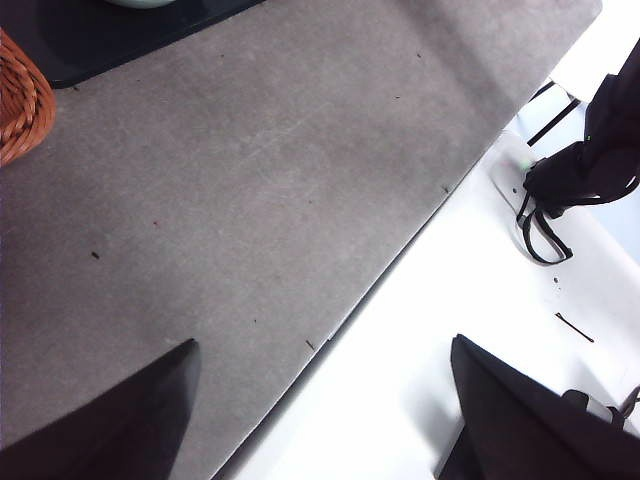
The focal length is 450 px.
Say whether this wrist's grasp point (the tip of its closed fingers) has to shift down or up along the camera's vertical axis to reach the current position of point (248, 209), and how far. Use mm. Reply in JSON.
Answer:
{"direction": "up", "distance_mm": 54}

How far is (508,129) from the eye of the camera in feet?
1.788

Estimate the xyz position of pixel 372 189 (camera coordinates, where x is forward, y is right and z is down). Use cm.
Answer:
(41.3, 4.1, -4.7)

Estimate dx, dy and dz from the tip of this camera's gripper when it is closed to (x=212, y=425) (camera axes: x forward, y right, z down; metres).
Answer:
(0.166, -0.074, 0.088)

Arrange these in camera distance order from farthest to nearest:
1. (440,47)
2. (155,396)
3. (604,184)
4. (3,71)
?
(440,47) > (604,184) > (3,71) > (155,396)

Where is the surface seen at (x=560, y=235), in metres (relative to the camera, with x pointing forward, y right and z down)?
(0.514, 0.262, -0.006)

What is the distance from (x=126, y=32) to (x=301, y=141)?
0.155 m

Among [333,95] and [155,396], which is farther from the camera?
[333,95]

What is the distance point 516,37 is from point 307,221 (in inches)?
17.45

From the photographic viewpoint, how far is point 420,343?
38.3 centimetres

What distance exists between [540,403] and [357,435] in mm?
272

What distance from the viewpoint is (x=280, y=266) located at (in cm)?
34.7

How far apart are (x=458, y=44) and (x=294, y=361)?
0.428 metres

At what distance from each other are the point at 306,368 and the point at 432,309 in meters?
0.132

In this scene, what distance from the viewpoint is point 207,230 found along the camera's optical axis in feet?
1.079

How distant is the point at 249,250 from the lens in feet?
1.112

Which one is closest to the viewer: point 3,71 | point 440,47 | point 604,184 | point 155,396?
point 155,396

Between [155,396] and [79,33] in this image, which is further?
[79,33]

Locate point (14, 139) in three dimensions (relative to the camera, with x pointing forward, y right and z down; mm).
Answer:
(231, -159, -51)

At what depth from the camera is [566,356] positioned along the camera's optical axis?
457 mm

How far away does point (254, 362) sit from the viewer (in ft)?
1.031

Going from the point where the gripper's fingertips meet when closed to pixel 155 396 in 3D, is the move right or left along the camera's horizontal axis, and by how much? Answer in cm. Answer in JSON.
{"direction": "left", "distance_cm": 3.7}

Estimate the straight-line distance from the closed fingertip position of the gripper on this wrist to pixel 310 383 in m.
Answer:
0.219

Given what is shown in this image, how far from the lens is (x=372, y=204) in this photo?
40.7cm

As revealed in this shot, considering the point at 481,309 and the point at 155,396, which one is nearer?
the point at 155,396

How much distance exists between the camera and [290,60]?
41.6 cm

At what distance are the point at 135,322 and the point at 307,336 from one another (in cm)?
11.9
